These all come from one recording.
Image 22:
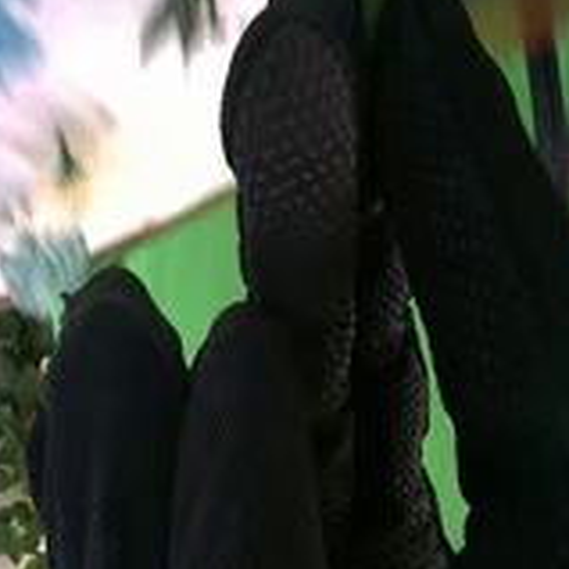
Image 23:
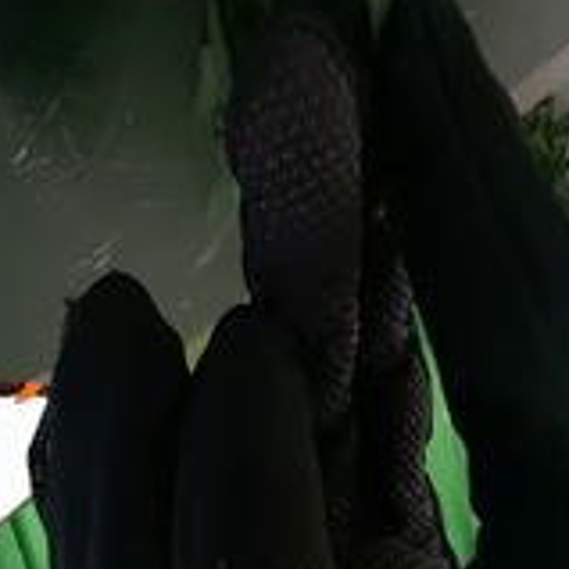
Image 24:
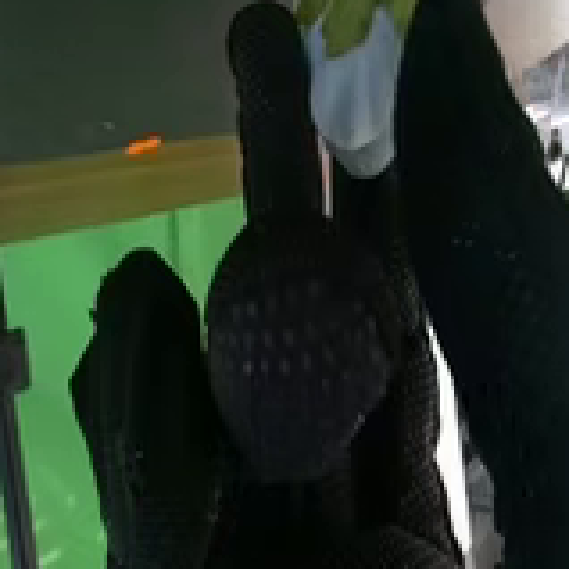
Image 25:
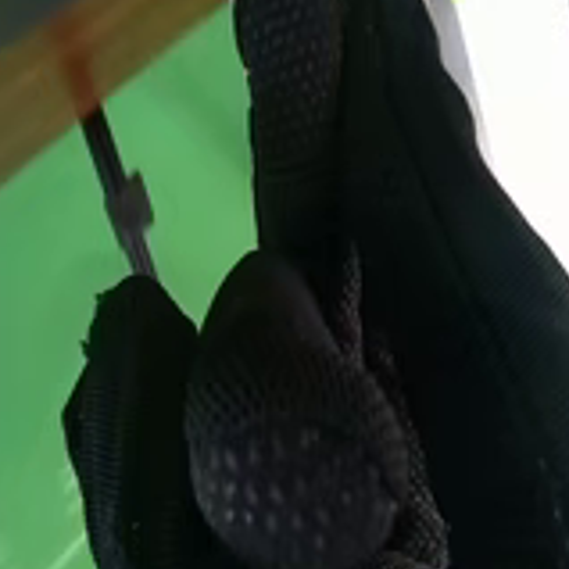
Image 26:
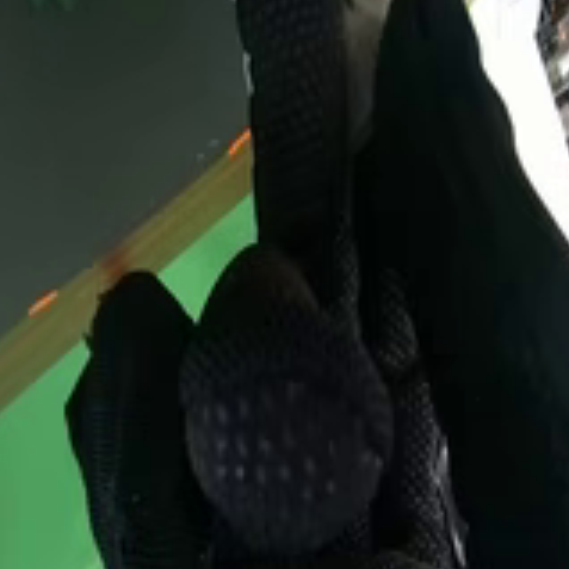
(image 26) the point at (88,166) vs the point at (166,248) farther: The point at (166,248)
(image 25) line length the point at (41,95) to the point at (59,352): 94.8cm
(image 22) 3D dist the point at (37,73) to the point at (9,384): 284.0cm
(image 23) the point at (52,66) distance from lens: 8.2cm
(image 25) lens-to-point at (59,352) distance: 108.3cm
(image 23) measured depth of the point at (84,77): 8.8cm
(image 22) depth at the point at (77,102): 15.5cm
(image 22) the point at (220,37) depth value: 16.1cm
